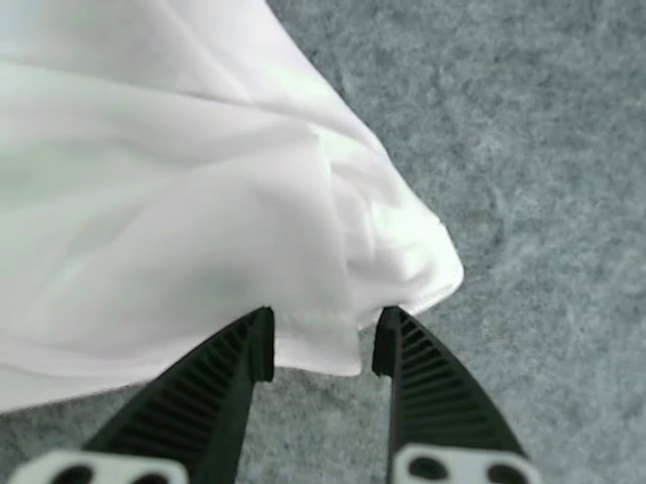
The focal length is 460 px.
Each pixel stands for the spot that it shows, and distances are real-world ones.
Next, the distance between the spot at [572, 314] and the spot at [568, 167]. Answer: Best guess: 5 centimeters.
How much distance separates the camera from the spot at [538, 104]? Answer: The camera is 14 centimeters from the spot at [538, 104].
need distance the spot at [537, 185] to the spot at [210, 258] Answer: The distance is about 10 centimeters.
